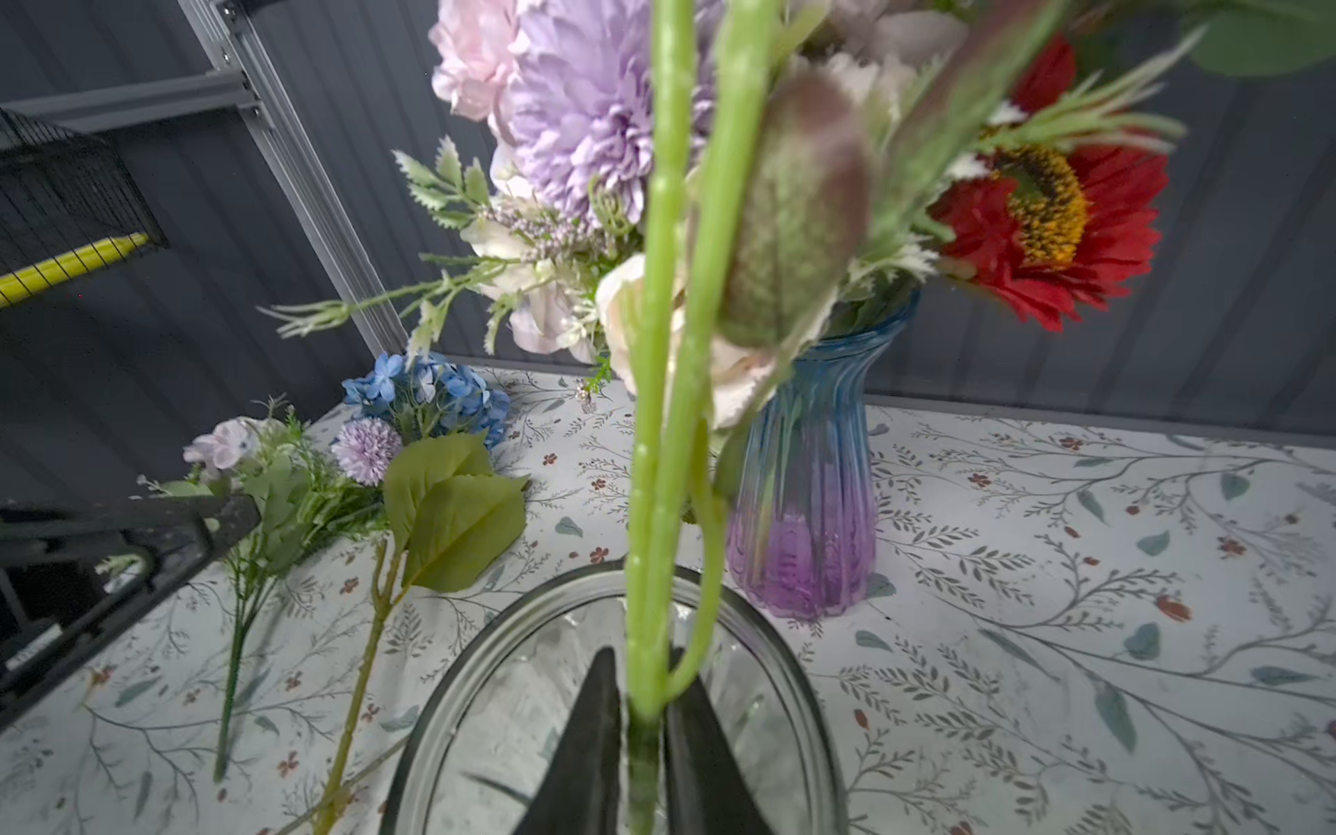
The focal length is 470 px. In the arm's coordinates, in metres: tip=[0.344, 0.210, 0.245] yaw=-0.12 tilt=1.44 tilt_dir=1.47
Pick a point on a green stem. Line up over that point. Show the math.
Green stem: pixel (652, 433)
Going straight down, the gripper lands at: (638, 674)
Gap right in the picture ~ 0.011 m
Gap up in the picture ~ 0.010 m
Picture right, in the arm's axes = (cos(yaw), sin(yaw)) = (cos(-0.12), sin(-0.12)) = (0.993, -0.120)
Picture up, in the arm's axes = (-sin(yaw), cos(yaw)) = (0.120, 0.993)
Move = gap right * picture right + gap up * picture up = 0.011 * (0.993, -0.120) + 0.010 * (0.120, 0.993) = (0.012, 0.009) m
Target = tip + move = (0.344, 0.210) + (0.012, 0.009) = (0.356, 0.219) m
Distance to move = sqrt(0.012**2 + 0.009**2) = 0.015 m
Lined up to begin with (within 0.02 m)? 0.015 < 0.02, so yes
